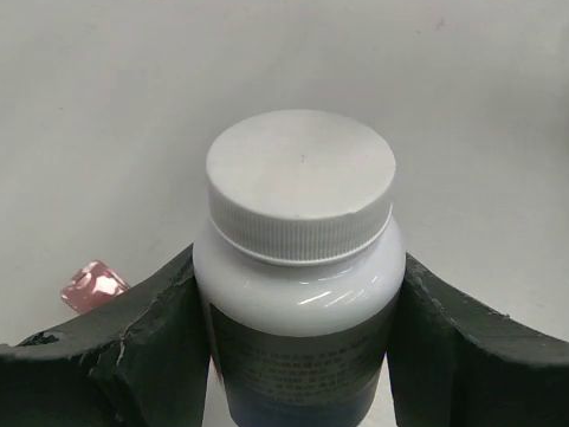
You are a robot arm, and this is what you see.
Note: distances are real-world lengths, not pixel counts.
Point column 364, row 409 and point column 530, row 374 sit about 0.088 m from each other.
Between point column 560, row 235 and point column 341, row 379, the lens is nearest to point column 341, row 379.
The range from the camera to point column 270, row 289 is 0.092 m.
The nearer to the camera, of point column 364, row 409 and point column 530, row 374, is point column 530, row 374.
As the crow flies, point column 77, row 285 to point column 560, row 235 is 0.312 m.
